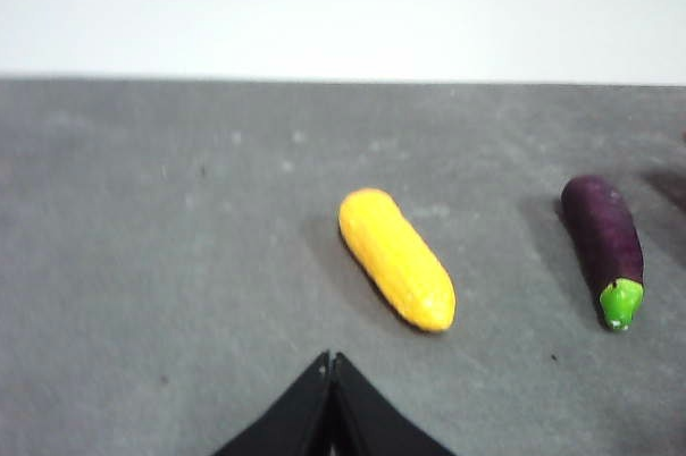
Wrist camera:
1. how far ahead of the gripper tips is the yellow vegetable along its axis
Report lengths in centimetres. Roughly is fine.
Approximately 18 cm.
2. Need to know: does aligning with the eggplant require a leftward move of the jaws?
No
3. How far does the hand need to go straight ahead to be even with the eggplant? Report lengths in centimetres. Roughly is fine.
Still 22 cm.
